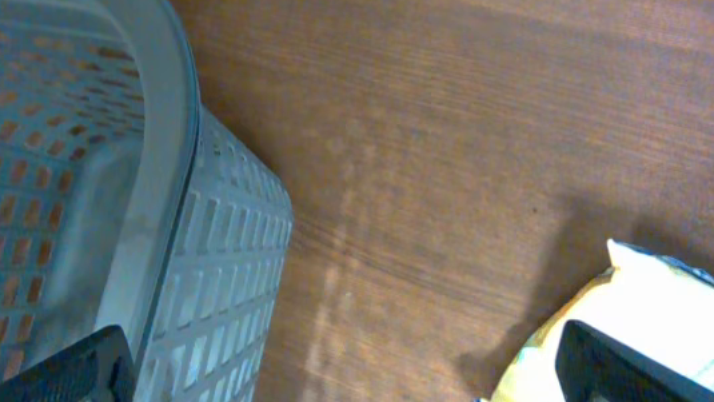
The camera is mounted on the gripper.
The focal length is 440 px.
Question: Depth to point (575, 301), please.
Answer: 353 mm

Question: i need the depth for point (641, 215)
Answer: 368 mm

Question: need distance point (268, 92) to point (251, 317)
Answer: 227 mm

